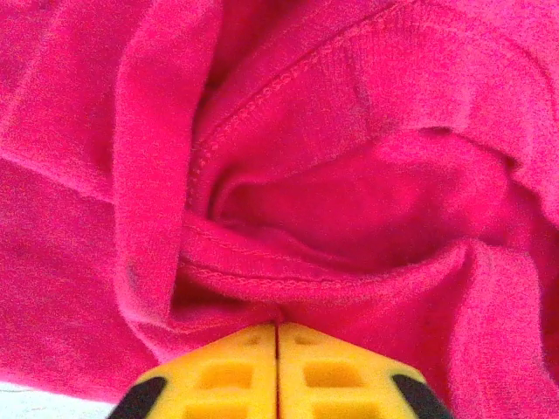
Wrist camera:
[request] Judge whether the t-shirt near (349, 175) lies more than 60 millimeters away from the camera. Return a boolean.
[reply] true
[request] Tell me the distance from the viewpoint to the spot at pixel (14, 149). Give it in mm.
[reply] 78 millimeters
[request] If you measured straight from the spot at pixel (346, 272) to the t-shirt near (349, 175) with a ruler, what would you get, in mm?
[reply] 26 millimeters
[request] Estimate the camera's range to the spot at pixel (106, 370). Give it in mm.
[reply] 102 millimeters
